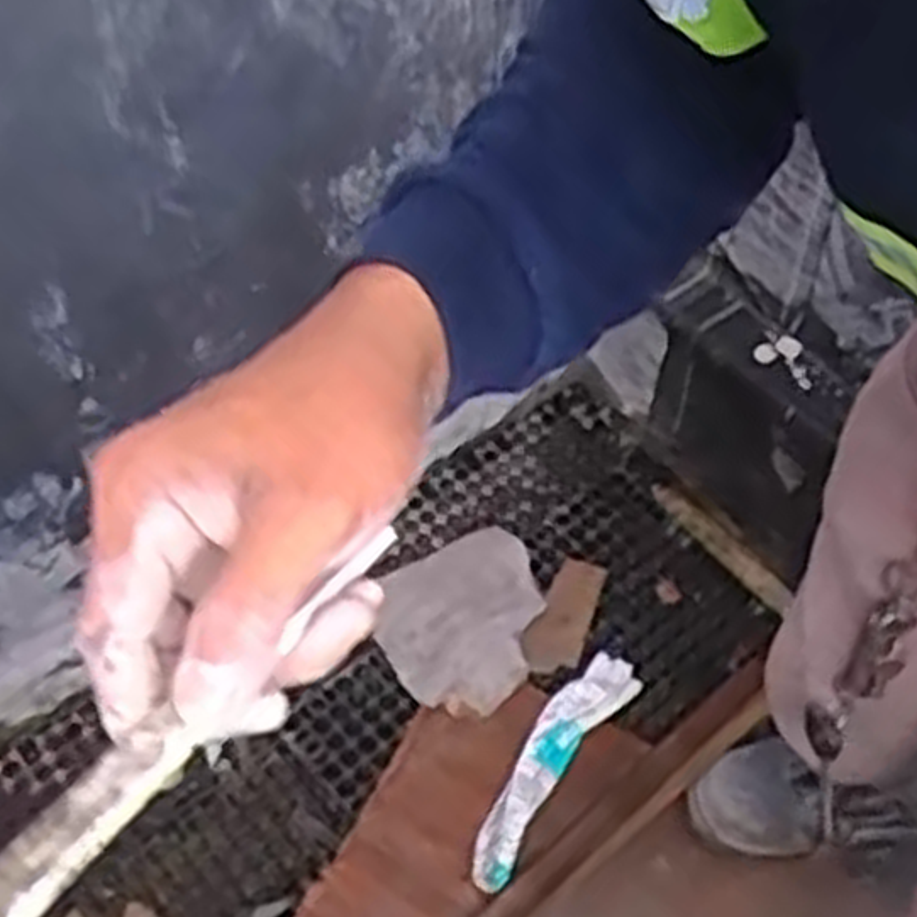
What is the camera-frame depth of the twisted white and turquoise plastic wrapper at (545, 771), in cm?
133.3
